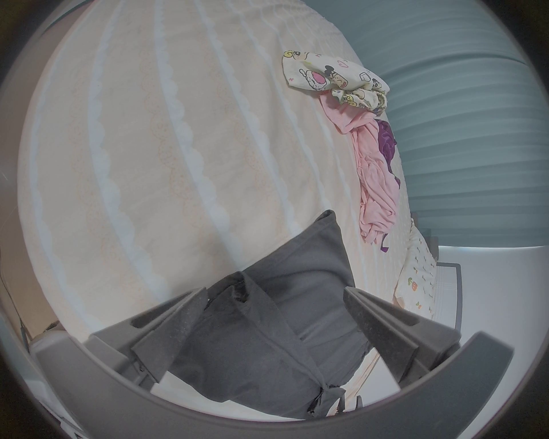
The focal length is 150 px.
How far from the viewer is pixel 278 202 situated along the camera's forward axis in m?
0.170

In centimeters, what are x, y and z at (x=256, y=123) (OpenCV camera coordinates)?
(-2.1, -11.3, 15.4)

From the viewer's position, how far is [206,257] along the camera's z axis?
12.6 centimetres

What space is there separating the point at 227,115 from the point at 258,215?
11.4 cm

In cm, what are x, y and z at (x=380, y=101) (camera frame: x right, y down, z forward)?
(24.6, -27.3, 23.6)

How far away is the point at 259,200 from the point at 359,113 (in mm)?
316

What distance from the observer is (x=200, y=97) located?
0.116 m

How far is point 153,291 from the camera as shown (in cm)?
9.6

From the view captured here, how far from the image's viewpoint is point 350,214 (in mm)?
271

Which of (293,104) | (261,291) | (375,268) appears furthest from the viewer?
(375,268)

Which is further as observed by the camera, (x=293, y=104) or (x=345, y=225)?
(x=345, y=225)

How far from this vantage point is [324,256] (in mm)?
204

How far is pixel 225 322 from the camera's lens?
0.125 metres

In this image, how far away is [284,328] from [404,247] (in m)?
0.880

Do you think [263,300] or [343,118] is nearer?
[263,300]

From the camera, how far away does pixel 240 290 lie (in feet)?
0.463

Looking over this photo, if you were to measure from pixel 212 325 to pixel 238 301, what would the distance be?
0.118ft

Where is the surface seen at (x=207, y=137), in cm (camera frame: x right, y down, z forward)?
(-6.4, -7.9, 12.5)

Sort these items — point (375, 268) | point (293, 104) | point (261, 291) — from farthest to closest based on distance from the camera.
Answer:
1. point (375, 268)
2. point (293, 104)
3. point (261, 291)

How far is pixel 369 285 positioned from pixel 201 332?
41.1 centimetres

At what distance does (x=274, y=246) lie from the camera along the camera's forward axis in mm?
167

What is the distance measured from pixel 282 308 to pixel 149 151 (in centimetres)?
21.4

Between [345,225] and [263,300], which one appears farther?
[345,225]
